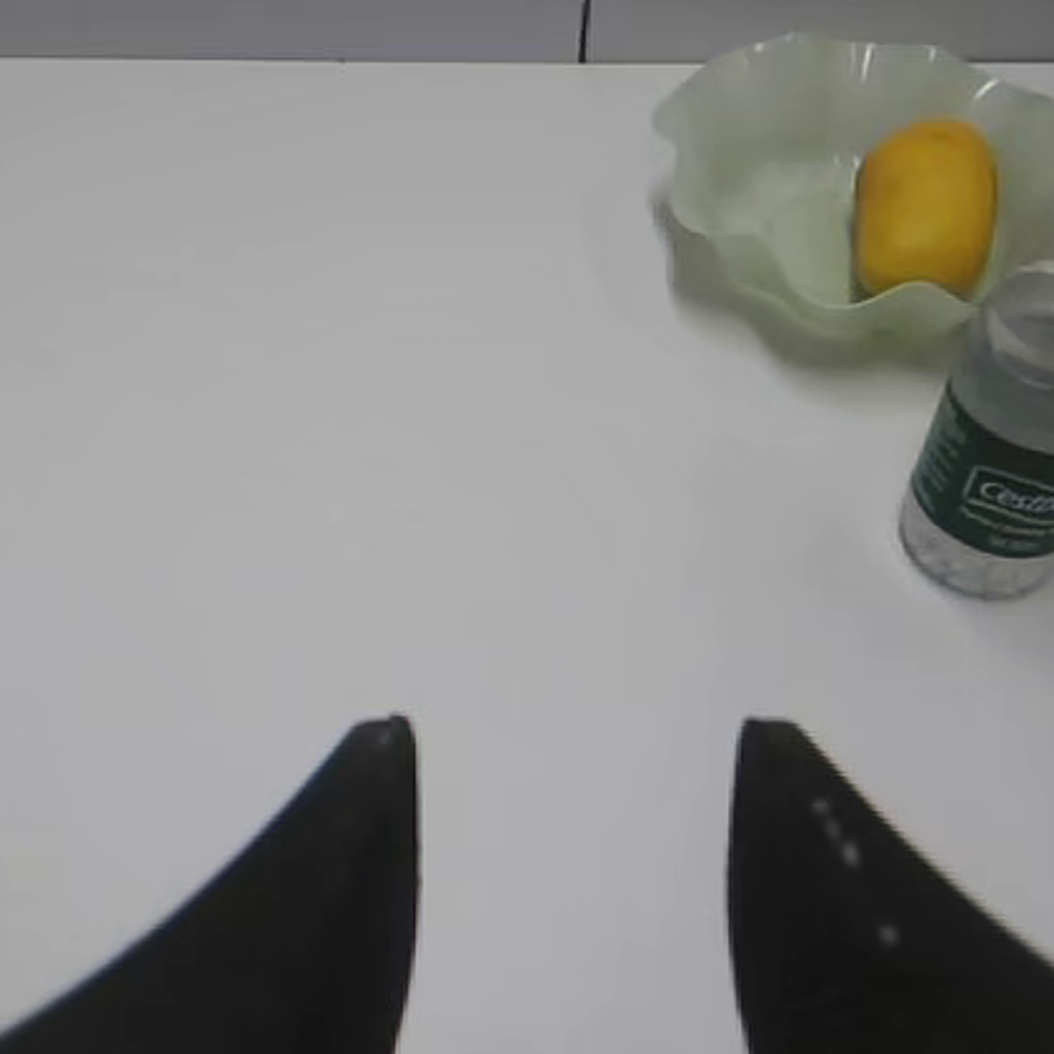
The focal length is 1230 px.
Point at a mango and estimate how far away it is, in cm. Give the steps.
Location: (927, 184)
Edge pixels: (858, 203), (995, 207)
Apparent size = √((995 − 858)² + (207 − 203)²) = 137 px
Physical size ≈ 5.9 cm
Depth = focal length × physical size ÷ apparent size = 1230 × 5.9 ÷ 137 = 53.0 cm
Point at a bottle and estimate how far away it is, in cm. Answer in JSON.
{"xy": [1050, 386], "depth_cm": 37.9}
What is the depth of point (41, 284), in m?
0.53
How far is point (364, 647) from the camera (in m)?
0.42
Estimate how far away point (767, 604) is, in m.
0.44
